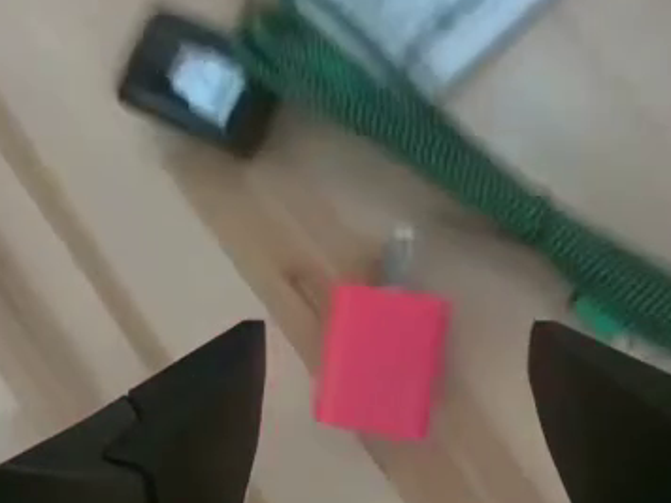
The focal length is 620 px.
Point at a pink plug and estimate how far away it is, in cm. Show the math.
Pixel: (387, 326)
Opposite edges: (327, 321), (443, 340)
Apparent size = sqrt((443 - 327)**2 + (340 - 321)**2) = 118 px
Physical size ~ 3.1 cm
Distance = focal length * physical size / apparent size = 620 * 3.1 / 118 = 16.3 cm
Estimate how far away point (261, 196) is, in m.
0.202
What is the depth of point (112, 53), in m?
0.209
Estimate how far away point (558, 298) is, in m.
0.192
